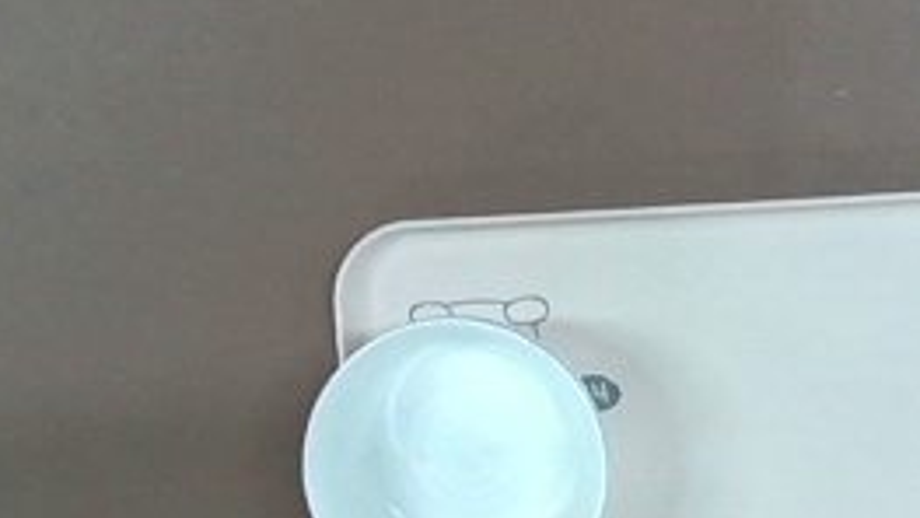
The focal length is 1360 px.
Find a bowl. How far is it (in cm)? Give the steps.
Position in the image: (456, 446)
Edge pixels: (306, 467), (603, 467)
Apparent span = 603 - 306 = 297 px
Physical span ≈ 11.8 cm
Depth = focal length · physical span / apparent span = 1360 · 11.8 / 297 = 54.0 cm
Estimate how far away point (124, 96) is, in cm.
56.5
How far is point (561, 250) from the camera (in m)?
0.573
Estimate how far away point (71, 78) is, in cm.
56.5
